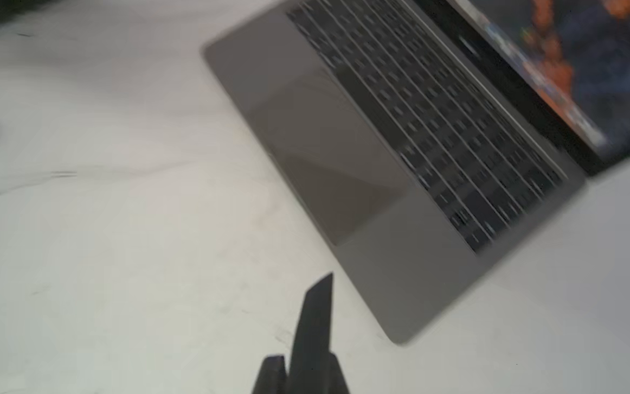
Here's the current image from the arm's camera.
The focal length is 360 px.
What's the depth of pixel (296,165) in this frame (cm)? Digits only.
31.9
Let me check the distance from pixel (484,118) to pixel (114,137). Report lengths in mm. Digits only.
341
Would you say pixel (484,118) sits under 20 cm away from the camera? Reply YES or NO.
NO.
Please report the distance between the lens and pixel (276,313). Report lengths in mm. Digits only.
296
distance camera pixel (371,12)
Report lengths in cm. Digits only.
36.0
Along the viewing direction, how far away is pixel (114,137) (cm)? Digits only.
33.0
